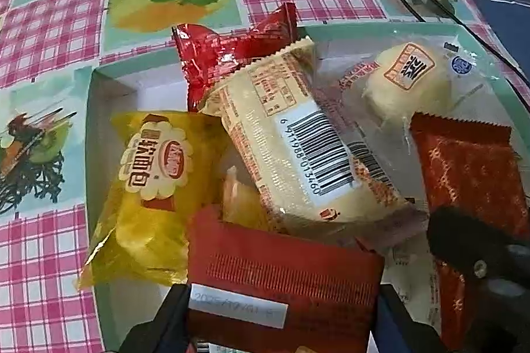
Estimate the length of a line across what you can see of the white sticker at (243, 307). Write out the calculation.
True size: about 3.0 cm
Endpoints: (190, 296), (285, 316)
Apparent size = sqrt((285 - 190)^2 + (316 - 296)^2) = 97 px
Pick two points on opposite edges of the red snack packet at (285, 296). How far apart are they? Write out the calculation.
True size: about 6.2 cm
Endpoints: (188, 268), (372, 322)
Apparent size = sqrt((372 - 188)^2 + (322 - 268)^2) = 192 px
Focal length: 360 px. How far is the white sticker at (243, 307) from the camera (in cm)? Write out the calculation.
Depth = focal length * true size / apparent size = 360 * 3.0 / 97 = 11.1 cm
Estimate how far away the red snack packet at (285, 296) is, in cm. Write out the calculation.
Depth = focal length * true size / apparent size = 360 * 6.2 / 192 = 11.6 cm
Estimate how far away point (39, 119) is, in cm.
21.6
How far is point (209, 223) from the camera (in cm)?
11.8
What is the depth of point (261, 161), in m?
0.142
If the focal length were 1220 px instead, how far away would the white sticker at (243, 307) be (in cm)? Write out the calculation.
Depth = focal length * true size / apparent size = 1220 * 3.0 / 97 = 37.7 cm
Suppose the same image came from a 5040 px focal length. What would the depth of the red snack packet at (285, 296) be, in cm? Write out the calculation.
Depth = focal length * true size / apparent size = 5040 * 6.2 / 192 = 162.8 cm
